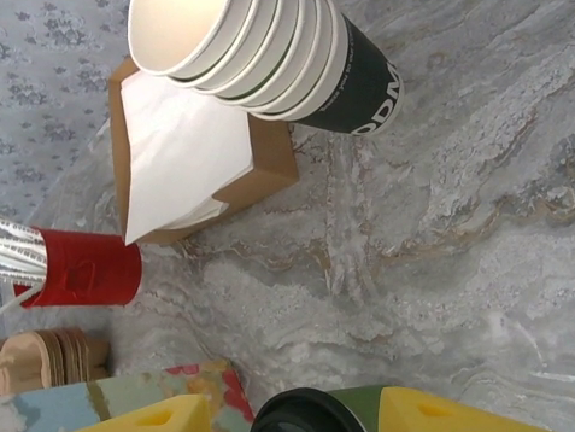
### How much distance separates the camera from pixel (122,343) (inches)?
Maybe 23.5 in.

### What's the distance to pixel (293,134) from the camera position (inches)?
Estimated at 17.3 in.

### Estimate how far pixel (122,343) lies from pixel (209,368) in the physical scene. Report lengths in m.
roughly 0.207 m

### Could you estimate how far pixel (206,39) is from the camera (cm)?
22.3 cm.

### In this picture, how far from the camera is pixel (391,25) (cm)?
Pixel (391,25) sits about 38.3 cm away.

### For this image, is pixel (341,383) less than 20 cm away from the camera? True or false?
False.

